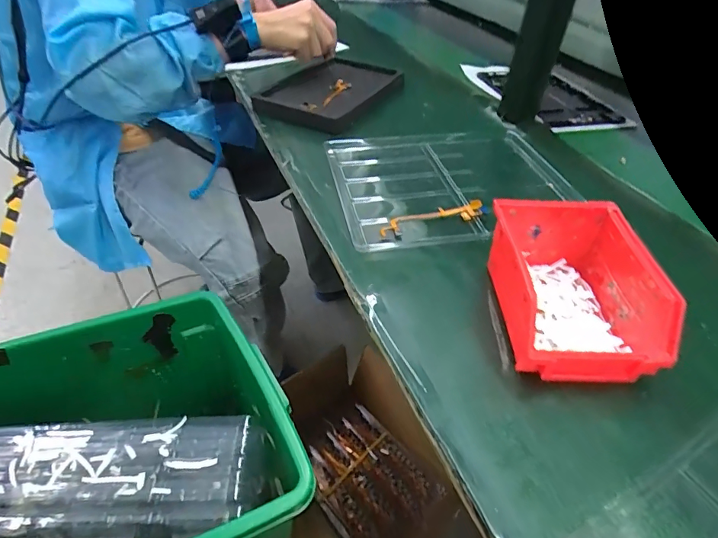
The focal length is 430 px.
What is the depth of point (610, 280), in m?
0.316
